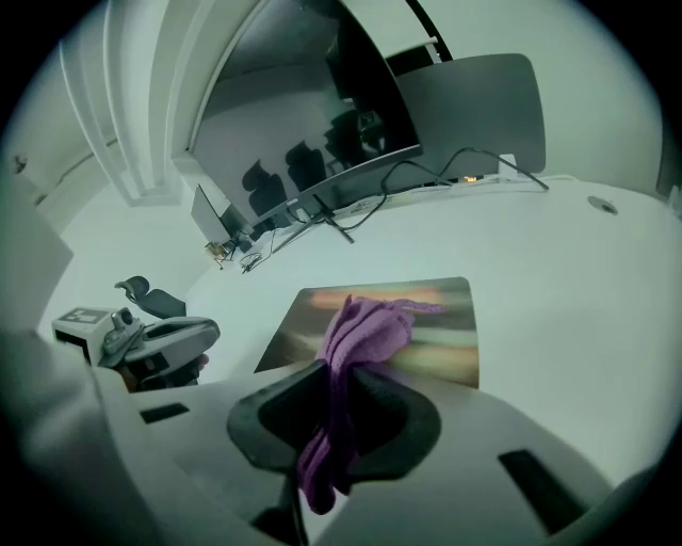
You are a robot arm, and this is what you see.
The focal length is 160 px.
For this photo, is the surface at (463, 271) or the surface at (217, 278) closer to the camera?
surface at (463, 271)

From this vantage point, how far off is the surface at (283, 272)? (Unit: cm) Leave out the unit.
35.9

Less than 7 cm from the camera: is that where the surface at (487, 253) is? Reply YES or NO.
NO

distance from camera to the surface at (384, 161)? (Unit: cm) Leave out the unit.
21.6

